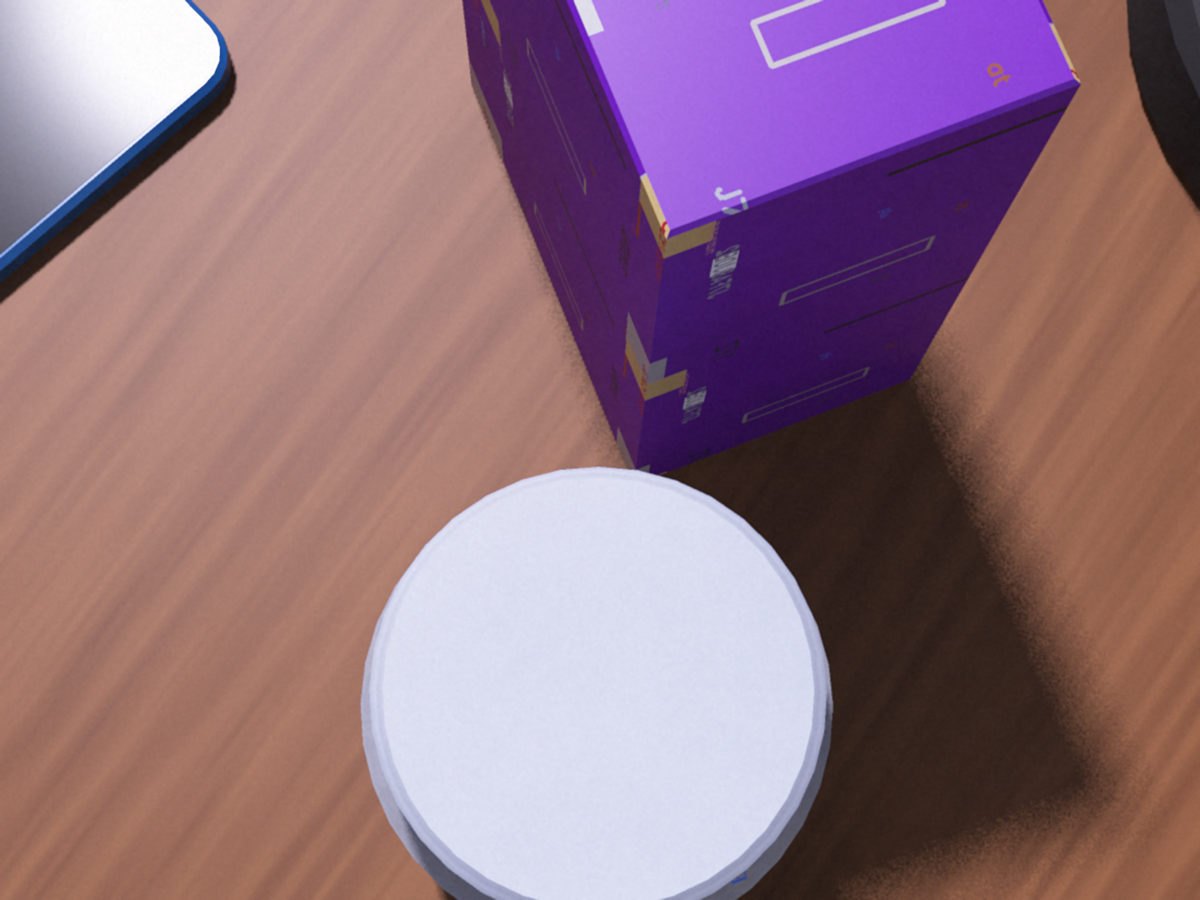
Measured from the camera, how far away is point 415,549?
0.464m

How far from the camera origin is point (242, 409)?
1.540 feet

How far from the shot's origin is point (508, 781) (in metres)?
0.326

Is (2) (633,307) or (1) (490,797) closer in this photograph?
(1) (490,797)

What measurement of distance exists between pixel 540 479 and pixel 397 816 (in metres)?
0.054

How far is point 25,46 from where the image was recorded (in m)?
0.477

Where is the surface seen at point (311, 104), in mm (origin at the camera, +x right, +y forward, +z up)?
(-60, 484, 72)

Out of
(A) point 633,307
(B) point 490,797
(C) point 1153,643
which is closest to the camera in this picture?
(B) point 490,797

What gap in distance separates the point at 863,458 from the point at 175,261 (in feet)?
0.478

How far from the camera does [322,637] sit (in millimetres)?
460

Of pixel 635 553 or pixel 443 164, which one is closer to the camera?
pixel 635 553

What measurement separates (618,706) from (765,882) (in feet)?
0.440

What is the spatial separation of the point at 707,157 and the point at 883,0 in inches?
1.30

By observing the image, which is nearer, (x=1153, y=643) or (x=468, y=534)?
(x=468, y=534)

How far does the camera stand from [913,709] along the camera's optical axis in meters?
0.458

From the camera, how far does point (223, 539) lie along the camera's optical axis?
464 millimetres

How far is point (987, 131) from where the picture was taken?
1.046ft

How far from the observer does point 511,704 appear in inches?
12.93

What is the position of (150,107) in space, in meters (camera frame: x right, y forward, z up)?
(-0.092, 0.475, 0.070)

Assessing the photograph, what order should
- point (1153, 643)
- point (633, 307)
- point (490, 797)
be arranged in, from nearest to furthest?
point (490, 797), point (633, 307), point (1153, 643)

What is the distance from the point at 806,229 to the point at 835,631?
148 mm

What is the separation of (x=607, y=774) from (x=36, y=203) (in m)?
0.207

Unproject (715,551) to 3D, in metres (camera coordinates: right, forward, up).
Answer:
(0.017, 0.334, -0.015)
